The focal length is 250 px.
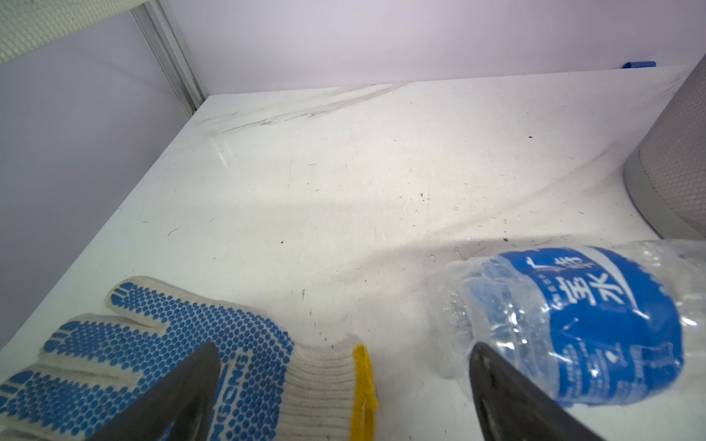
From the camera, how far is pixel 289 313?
0.17m

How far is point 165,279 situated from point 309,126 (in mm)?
214

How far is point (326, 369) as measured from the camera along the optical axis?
137 mm

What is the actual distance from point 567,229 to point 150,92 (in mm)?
487

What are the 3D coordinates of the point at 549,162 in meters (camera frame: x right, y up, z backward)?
(0.193, 0.048, -0.235)

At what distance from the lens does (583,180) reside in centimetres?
21.6

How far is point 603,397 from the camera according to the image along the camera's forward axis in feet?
0.30

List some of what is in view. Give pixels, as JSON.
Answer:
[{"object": "blue-dotted glove", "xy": [172, 363]}]

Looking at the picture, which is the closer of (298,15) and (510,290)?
(510,290)

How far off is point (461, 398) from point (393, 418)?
0.04m

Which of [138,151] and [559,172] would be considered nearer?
[559,172]

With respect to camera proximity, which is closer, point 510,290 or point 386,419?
point 510,290

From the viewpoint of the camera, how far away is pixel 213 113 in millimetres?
356

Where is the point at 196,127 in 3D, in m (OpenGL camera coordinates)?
(-0.202, 0.112, -0.335)

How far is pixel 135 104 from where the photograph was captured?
0.31 meters

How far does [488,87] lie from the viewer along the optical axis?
336mm

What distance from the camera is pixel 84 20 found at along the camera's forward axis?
0.14 meters

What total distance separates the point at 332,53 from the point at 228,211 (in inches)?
11.15
